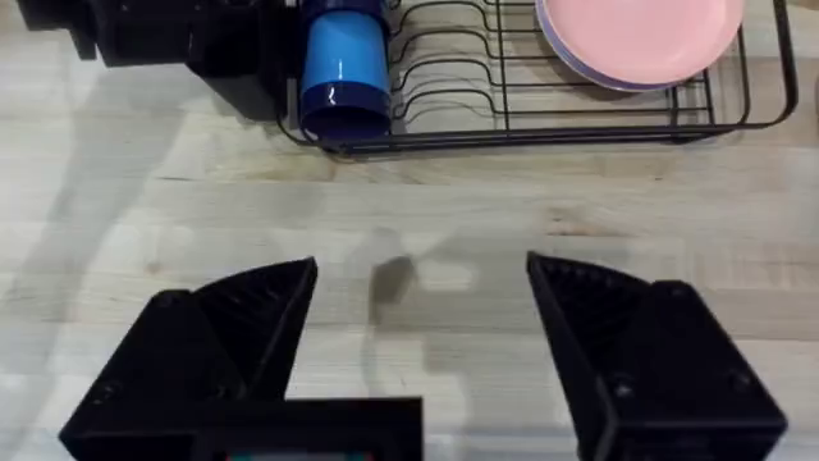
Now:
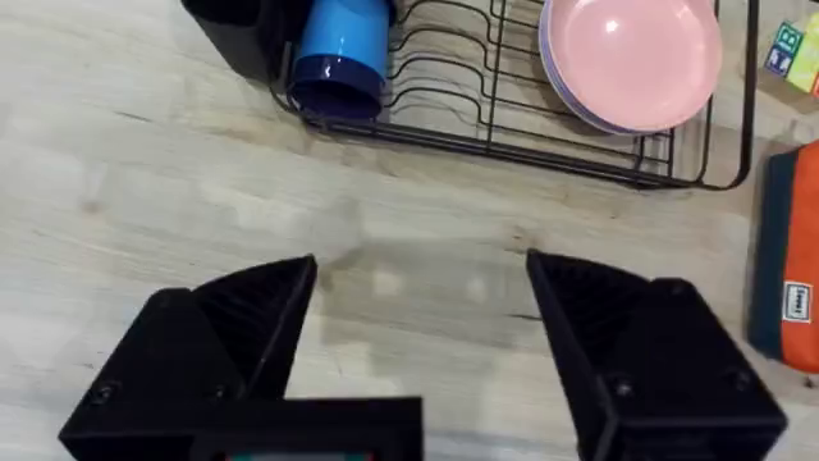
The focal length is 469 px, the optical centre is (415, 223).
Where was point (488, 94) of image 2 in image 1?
[497, 82]
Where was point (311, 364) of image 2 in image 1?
[375, 380]
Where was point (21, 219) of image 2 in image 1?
[98, 290]
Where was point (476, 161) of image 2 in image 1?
[499, 152]
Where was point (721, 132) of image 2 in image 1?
[761, 64]
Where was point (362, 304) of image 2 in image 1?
[414, 314]
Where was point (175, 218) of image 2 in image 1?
[227, 264]
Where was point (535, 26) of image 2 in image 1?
[532, 3]
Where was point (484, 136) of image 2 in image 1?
[502, 125]
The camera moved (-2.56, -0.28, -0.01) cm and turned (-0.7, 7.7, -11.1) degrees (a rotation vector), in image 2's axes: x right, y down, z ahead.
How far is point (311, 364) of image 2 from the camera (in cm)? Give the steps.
Same point in image 1: (375, 380)
Lens distortion: small
Without the rotation = (375, 380) rotated by (0.7, -7.7, 11.1) degrees = (281, 361)
Parallax in x = 281 - 311 = -30 px
Pixels from centre = 281 - 415 = -134 px
Depth = (focal length · move right - pixels from centre · move ahead) / parallax = (469 · (-2.56) - (-134) · (-0.01)) / (-30) = (-1200.64 - 1.34) / (-30) = -1201.98 / (-30) = 40.1 cm
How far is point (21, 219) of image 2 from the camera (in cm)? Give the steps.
Same point in image 1: (98, 290)
Lens distortion: small
Without the rotation = (98, 290) rotated by (0.7, -7.7, 11.1) degrees = (-11, 216)
Parallax in x = -11 - 21 = -32 px
Pixels from centre = -11 - 415 = -426 px
Depth = (focal length · move right - pixels from centre · move ahead) / parallax = (469 · (-2.56) - (-426) · (-0.01)) / (-32) = (-1200.64 - 4.26) / (-32) = -1204.9 / (-32) = 37.7 cm
